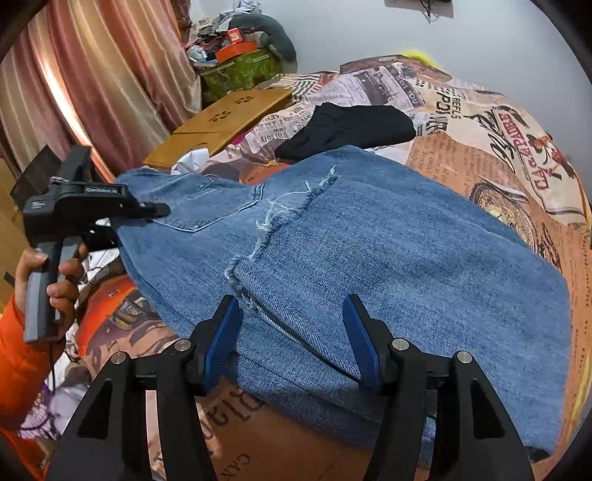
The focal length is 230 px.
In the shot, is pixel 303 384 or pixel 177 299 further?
pixel 177 299

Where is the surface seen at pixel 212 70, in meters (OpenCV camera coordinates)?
(-0.528, -1.218, 1.177)

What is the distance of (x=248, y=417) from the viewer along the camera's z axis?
83 millimetres

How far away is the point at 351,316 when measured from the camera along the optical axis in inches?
3.82

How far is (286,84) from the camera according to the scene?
0.834 meters

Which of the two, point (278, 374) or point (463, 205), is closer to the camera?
point (278, 374)

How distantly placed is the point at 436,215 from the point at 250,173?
0.315 metres

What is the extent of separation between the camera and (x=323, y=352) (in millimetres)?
98

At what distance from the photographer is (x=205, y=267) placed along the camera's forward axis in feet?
0.466

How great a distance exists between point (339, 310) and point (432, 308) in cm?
5.6

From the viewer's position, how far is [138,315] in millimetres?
135

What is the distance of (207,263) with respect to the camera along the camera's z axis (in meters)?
0.144

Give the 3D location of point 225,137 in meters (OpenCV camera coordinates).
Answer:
(-0.172, -0.292, 0.555)

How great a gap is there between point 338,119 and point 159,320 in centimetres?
49.3

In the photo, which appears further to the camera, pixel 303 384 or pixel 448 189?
pixel 448 189

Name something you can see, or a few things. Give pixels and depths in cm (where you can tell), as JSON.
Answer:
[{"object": "wooden lap tray", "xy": [222, 118], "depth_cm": 64.5}, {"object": "newspaper-print bedspread", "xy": [500, 148]}, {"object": "black garment", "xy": [352, 130], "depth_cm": 39.3}]

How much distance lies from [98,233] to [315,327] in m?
0.270

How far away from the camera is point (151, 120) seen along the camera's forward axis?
1.194m
